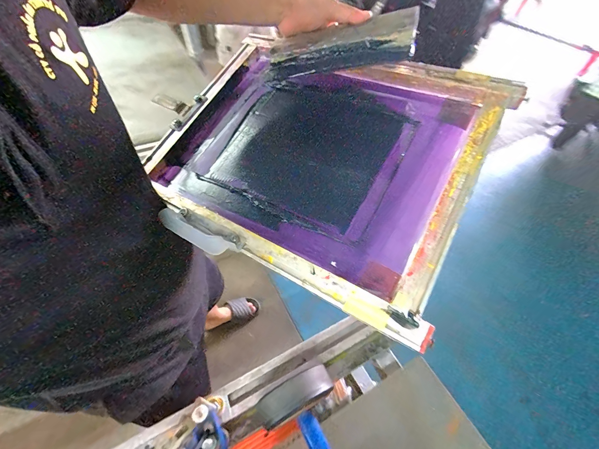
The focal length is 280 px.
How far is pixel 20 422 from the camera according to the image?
111.0cm

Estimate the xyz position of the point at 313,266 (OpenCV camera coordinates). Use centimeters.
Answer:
(1.7, 5.1, 33.4)

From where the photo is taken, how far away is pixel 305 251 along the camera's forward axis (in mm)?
372

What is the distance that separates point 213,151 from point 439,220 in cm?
37.5

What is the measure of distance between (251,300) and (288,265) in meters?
1.149

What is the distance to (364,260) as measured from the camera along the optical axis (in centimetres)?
35.2

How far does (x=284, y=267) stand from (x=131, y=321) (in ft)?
0.603

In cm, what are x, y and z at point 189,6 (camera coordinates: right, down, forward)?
(-18.0, -35.7, 45.5)

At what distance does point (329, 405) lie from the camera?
2.254 ft

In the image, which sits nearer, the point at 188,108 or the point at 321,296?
the point at 321,296

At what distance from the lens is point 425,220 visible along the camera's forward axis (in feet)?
1.106

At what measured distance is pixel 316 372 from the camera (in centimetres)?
42.9

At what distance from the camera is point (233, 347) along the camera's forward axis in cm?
130.0

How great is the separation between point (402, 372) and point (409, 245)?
347mm

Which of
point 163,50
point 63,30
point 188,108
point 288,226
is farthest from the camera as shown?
point 163,50

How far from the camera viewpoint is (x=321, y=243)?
1.217 ft

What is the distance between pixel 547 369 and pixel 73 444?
5.385ft

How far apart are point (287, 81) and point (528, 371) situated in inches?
30.98

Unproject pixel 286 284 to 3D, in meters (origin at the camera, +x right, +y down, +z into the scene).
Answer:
(-0.058, 0.272, 1.268)

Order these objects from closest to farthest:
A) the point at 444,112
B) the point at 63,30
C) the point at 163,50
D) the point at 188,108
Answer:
the point at 63,30 → the point at 444,112 → the point at 188,108 → the point at 163,50

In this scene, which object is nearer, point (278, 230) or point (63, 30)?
point (63, 30)

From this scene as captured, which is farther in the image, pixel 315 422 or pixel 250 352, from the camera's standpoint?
pixel 250 352

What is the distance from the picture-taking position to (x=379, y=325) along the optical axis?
0.973 ft
